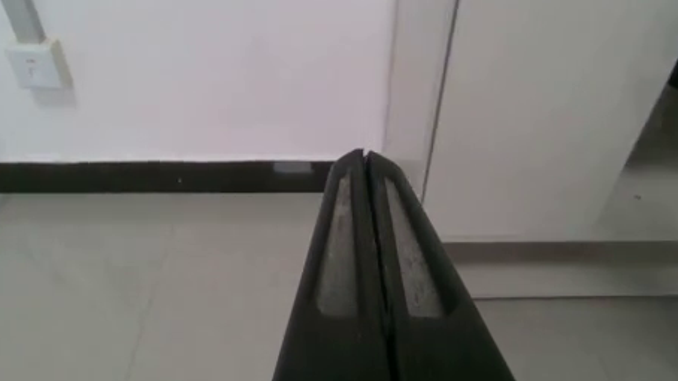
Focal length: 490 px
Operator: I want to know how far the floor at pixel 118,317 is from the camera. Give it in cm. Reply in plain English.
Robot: I'd say 63.1cm.
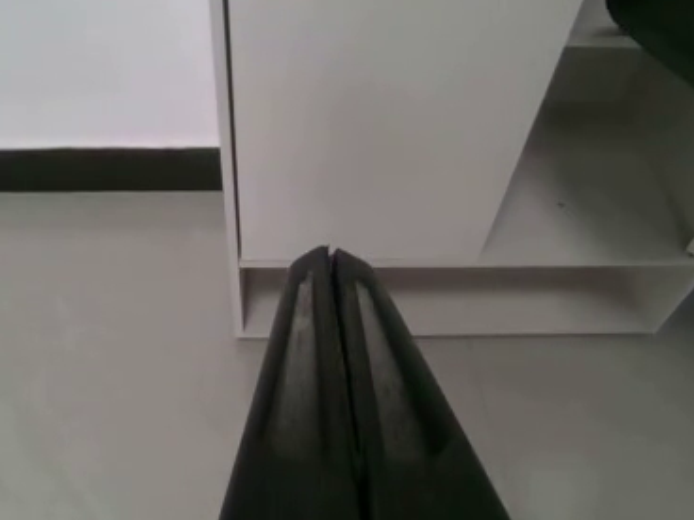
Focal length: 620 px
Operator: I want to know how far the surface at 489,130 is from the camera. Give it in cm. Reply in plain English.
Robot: I'd say 46.1cm.
